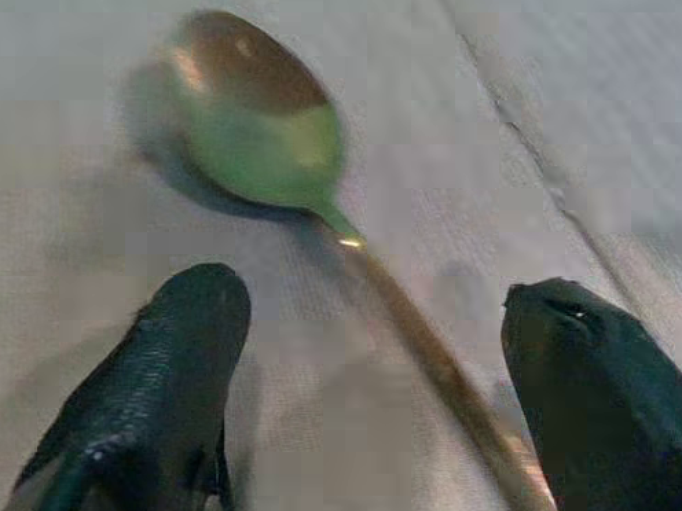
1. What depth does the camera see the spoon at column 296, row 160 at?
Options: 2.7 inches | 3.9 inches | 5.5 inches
5.5 inches
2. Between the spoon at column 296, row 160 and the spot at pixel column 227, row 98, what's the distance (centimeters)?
2.3 centimeters
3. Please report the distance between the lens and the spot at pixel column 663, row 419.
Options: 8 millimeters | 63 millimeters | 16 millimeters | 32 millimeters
63 millimeters
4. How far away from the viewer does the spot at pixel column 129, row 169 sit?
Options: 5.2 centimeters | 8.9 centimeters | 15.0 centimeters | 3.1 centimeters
15.0 centimeters
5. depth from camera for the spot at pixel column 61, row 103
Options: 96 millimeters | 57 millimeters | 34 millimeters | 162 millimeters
162 millimeters
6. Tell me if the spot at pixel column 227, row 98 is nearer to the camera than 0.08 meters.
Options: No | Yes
No
